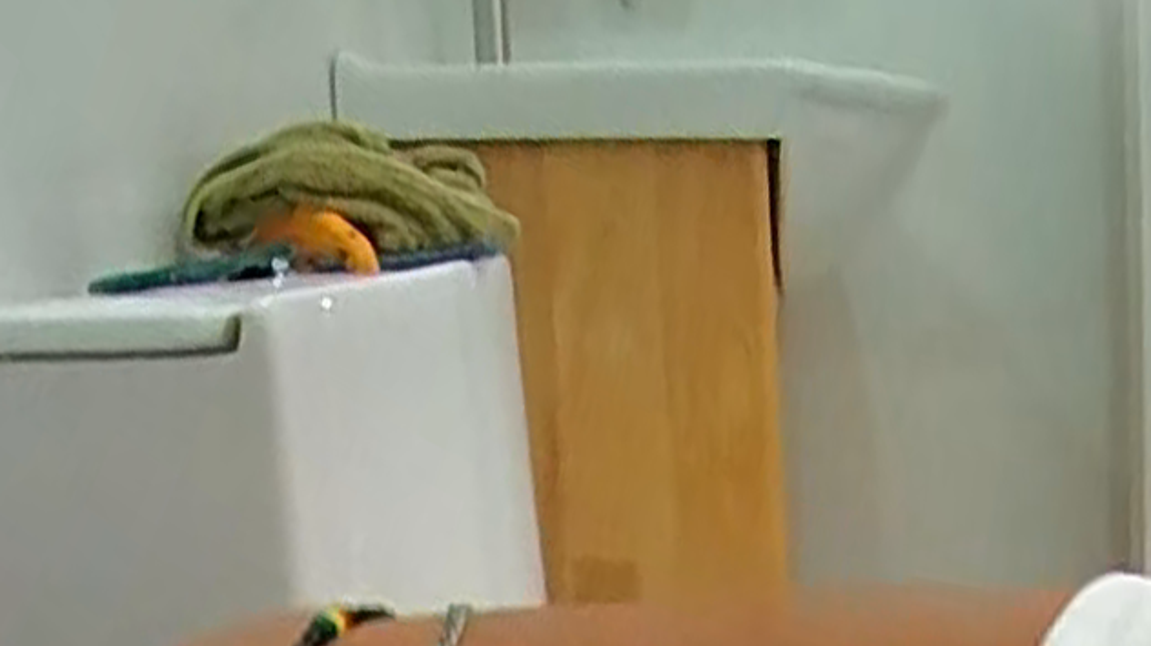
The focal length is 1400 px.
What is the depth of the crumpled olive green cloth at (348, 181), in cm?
71.2
